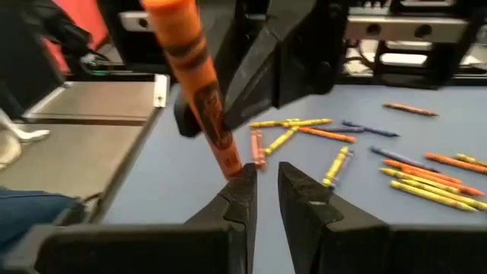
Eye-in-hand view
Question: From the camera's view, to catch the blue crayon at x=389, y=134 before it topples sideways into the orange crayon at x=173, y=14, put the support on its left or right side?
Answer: left

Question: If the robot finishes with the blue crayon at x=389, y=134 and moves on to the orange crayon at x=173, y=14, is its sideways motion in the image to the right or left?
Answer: left

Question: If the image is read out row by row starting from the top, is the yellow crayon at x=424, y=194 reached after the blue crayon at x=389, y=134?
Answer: yes

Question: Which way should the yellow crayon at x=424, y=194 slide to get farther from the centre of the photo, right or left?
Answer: right

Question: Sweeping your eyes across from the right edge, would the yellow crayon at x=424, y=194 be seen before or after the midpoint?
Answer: before

